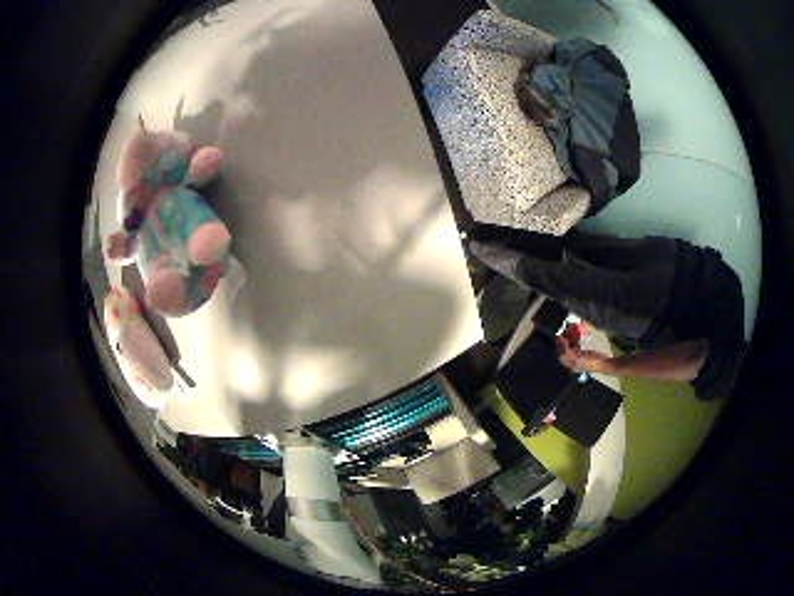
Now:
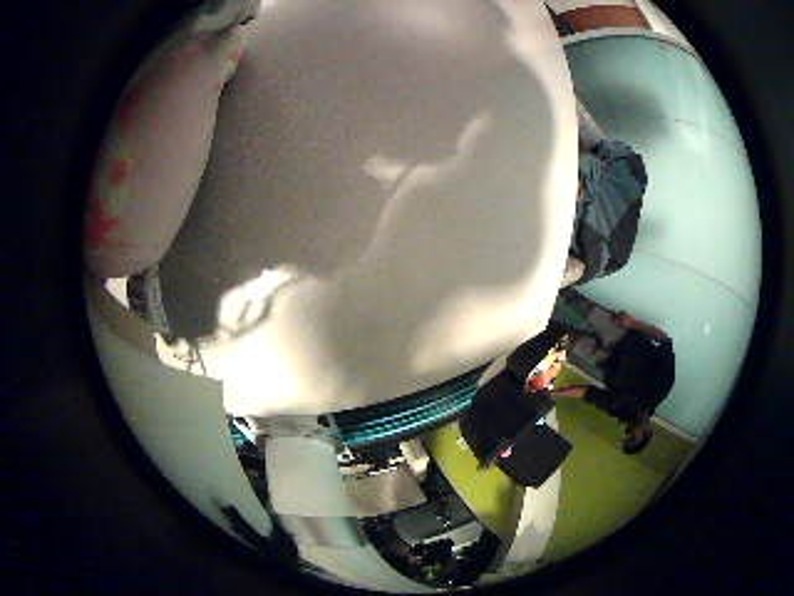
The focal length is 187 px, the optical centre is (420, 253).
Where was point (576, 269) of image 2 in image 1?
[579, 199]
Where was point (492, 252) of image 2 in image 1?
[293, 324]
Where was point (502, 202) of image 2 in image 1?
[269, 283]
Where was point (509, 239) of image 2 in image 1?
[305, 306]
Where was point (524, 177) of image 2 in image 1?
[281, 239]
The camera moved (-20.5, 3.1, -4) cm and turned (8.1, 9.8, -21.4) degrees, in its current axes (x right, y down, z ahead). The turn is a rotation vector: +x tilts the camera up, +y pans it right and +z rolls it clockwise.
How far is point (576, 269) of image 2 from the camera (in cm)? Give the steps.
Same point in image 1: (579, 199)
Lens distortion: too large to triangulate
Depth ~ 69.2 cm
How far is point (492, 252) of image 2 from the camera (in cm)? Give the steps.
Same point in image 1: (293, 324)
Lens distortion: too large to triangulate
Depth ~ 14.6 cm
